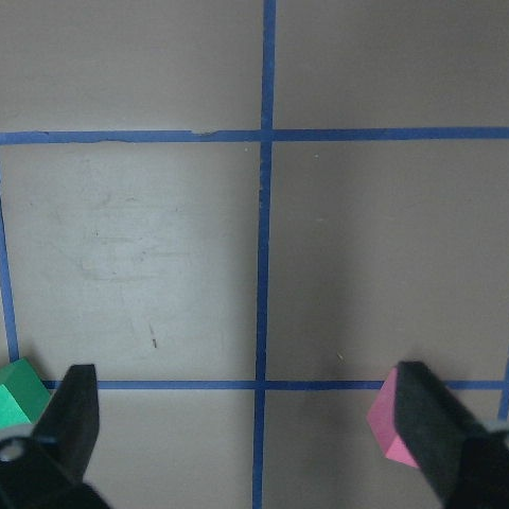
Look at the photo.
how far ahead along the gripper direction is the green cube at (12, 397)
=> 24.8 cm.
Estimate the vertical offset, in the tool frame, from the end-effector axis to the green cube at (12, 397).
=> 14.2 cm down.
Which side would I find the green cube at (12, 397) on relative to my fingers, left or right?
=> Left.
